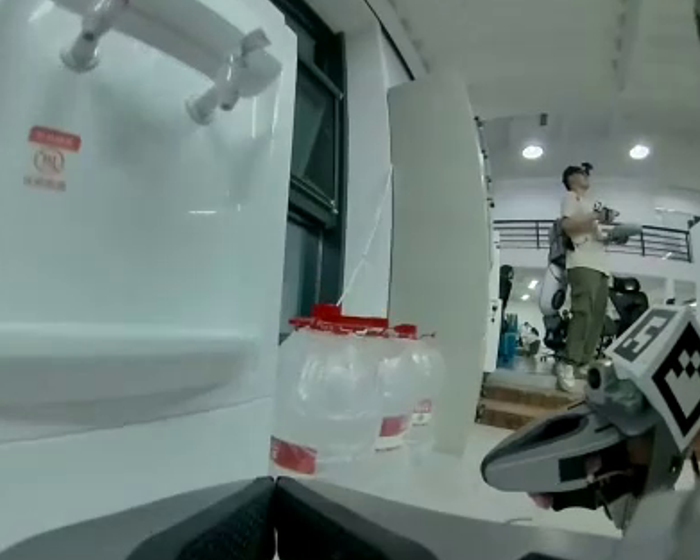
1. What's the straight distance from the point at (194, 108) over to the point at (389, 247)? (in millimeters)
It's about 1162 mm.
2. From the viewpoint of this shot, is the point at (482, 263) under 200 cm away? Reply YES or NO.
YES
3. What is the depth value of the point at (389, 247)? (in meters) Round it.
Somewhere near 1.32 m.
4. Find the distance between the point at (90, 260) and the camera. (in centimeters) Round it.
About 12 cm.
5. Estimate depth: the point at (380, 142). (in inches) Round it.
Maybe 57 in.
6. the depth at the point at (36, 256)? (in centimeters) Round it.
I'd say 9 cm.
